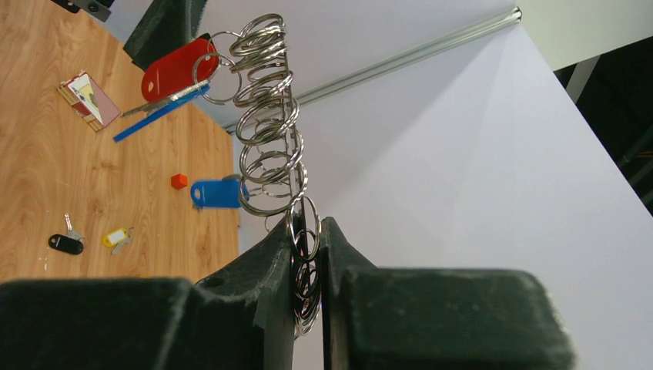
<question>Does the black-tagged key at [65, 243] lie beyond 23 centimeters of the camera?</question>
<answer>yes</answer>
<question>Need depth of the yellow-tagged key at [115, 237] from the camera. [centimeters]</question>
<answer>I'd say 56.4 centimeters.</answer>
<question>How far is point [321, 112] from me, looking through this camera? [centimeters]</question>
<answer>I'd estimate 104.3 centimeters.</answer>
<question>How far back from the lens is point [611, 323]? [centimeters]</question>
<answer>Around 61.3 centimeters.</answer>
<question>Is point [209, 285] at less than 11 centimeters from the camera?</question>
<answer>yes</answer>
